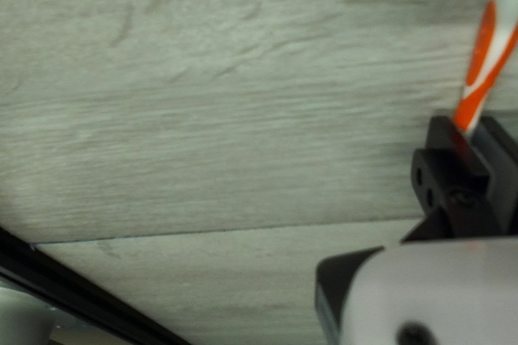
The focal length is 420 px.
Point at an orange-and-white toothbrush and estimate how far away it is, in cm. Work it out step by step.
Location: (500, 28)
Edges: (478, 30), (516, 40)
Size in the image = sqrt((516 - 478)^2 + (40 - 30)^2) = 39 px
Actual size: about 1.1 cm
Depth = focal length * actual size / size in the image = 420 * 1.1 / 39 = 11.8 cm
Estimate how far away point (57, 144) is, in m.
0.182
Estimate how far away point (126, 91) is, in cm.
15.5
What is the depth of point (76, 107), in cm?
16.3
